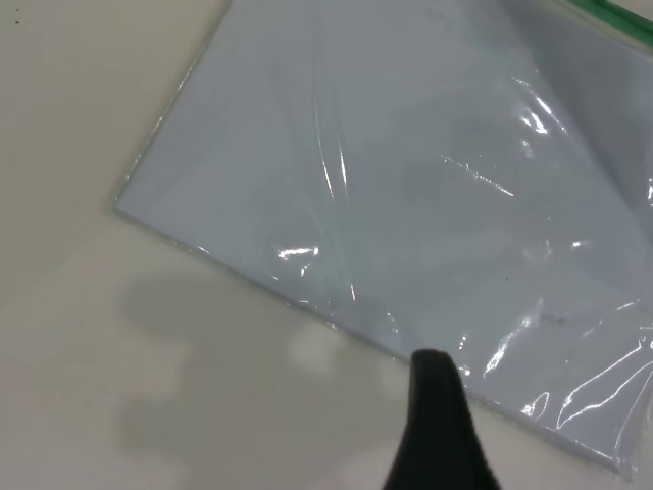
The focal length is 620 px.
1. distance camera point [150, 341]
0.330 m
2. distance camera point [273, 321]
0.340 m
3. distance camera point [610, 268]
0.367 m
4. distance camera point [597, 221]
0.369 m
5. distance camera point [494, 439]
0.351 m
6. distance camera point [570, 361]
0.360 m
